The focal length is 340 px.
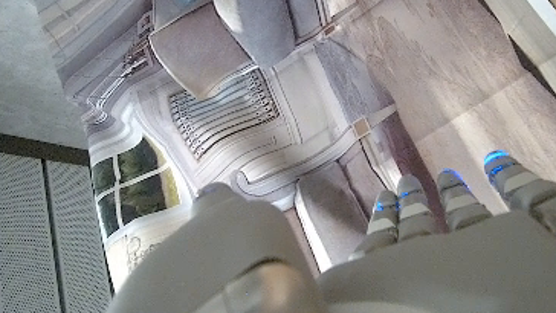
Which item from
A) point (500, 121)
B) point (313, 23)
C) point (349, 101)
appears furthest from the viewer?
point (313, 23)

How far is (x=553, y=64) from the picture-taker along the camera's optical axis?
367mm

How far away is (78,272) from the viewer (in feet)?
4.577

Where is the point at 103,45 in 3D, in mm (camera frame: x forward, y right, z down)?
(867, -407, -245)

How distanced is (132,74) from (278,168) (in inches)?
15.53

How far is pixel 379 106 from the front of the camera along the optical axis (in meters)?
0.499

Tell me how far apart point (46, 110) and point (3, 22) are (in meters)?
0.397

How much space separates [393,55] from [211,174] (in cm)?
36.4

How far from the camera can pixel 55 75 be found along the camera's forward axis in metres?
1.263

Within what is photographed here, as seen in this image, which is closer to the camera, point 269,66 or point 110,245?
point 269,66

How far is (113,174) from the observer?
0.798 meters

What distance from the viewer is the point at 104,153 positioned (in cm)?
82.9

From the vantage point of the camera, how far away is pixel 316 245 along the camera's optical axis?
52.3cm

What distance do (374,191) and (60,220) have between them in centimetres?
137.2

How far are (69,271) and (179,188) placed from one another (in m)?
0.905

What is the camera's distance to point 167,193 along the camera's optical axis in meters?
0.745

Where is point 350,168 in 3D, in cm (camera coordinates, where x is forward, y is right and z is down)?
(51.8, 11.6, 1.7)

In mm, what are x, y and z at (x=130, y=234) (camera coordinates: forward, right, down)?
(721, -285, 141)

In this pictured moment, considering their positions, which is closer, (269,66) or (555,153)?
(555,153)

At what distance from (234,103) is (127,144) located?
1.032 feet

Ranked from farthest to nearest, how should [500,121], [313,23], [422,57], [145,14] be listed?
[145,14], [313,23], [422,57], [500,121]

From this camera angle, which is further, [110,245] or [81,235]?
[81,235]

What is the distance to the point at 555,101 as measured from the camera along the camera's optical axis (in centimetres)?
35.9
